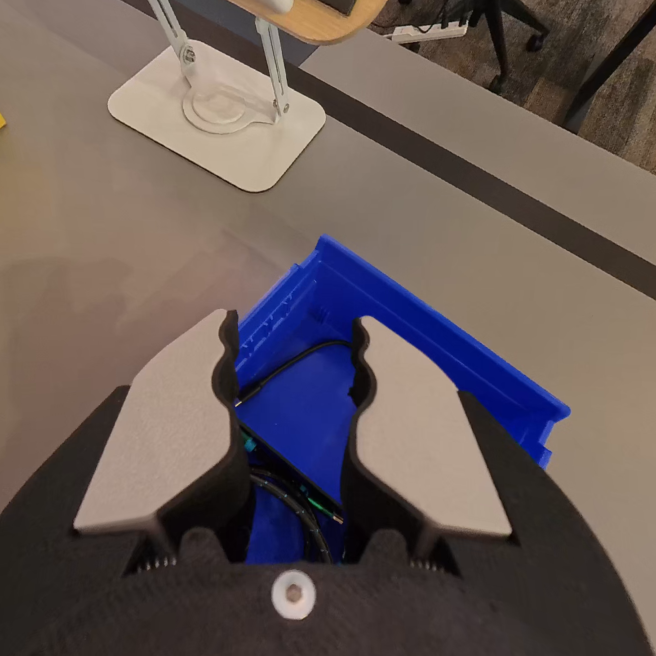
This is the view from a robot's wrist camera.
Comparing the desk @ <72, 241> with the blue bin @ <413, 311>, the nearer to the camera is the blue bin.
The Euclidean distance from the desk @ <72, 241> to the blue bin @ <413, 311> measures 13.3 inches.
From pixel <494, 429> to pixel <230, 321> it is 3.2 inches.
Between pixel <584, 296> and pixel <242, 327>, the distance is 15.4 inches.
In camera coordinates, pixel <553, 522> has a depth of 2.6 inches.
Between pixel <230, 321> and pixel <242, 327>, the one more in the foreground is pixel <230, 321>.
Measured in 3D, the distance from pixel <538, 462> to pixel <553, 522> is 8.2 inches.
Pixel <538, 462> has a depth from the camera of 9.6 inches.
